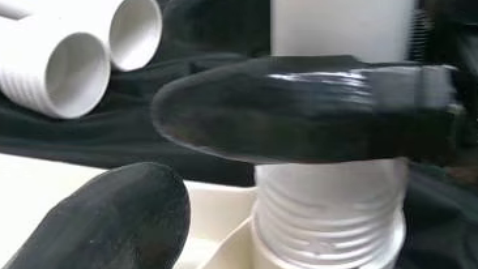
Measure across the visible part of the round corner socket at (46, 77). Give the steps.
True size: about 4.3 cm
Endpoints: (34, 110), (67, 24)
Size in the image = sqrt((67 - 34)^2 + (110 - 24)^2) = 92 px
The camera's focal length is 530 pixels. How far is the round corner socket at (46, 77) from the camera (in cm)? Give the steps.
Depth = focal length * true size / size in the image = 530 * 4.3 / 92 = 24.8 cm
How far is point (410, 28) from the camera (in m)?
0.131
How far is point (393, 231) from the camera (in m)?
0.169
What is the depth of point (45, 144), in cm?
23.7
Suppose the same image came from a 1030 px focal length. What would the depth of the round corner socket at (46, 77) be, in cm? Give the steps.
Depth = focal length * true size / size in the image = 1030 * 4.3 / 92 = 48.1 cm
